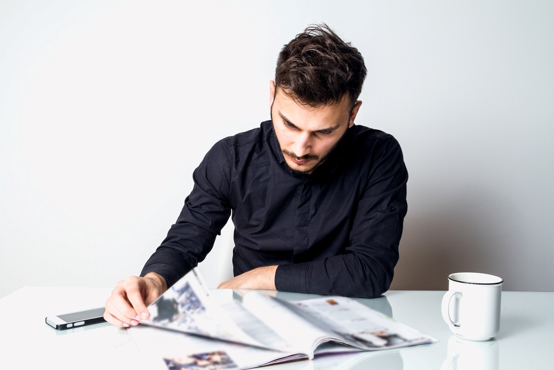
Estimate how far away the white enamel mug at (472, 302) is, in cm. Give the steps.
Edge pixels: (471, 272), (471, 340)
Physical span ~ 11.9 cm
Apparent span = 340 - 272 = 68 px
Focal length ~ 460 px
Depth = focal length * physical span / apparent span = 460 * 11.9 / 68 = 80.5 cm
